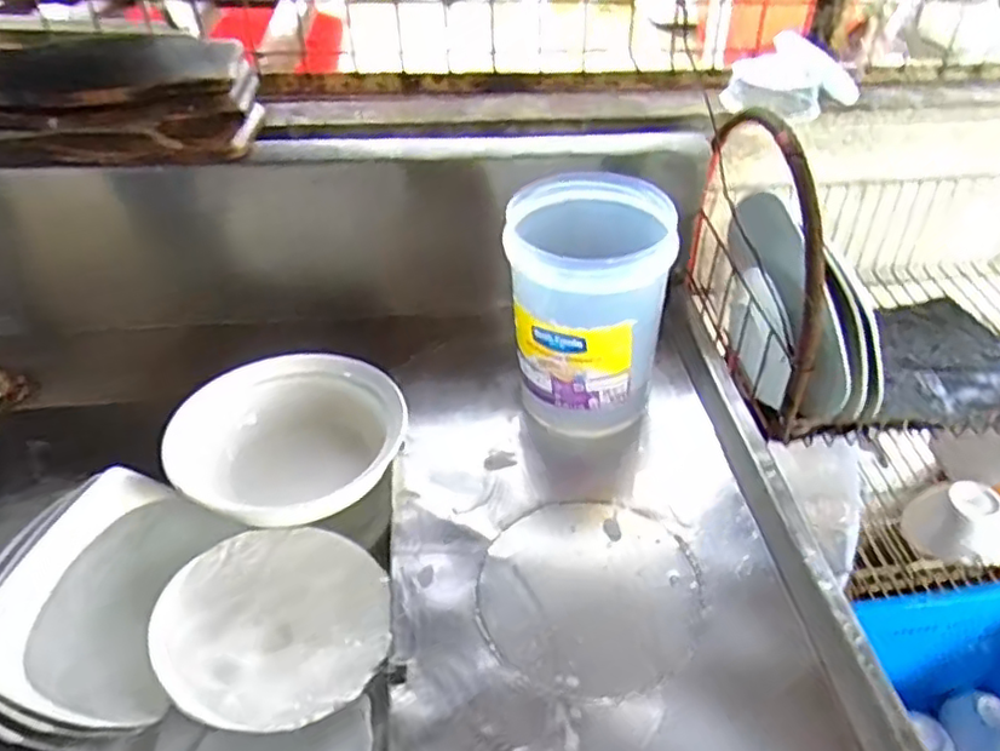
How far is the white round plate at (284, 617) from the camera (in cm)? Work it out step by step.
Edge pixels: (148, 633), (392, 633)
Physical size ≈ 21.2 cm
Size in pixels = 392 - 148 = 244 px
Focal length ≈ 750 px
Depth = focal length × physical size / size in pixels = 750 × 21.2 / 244 = 65.2 cm
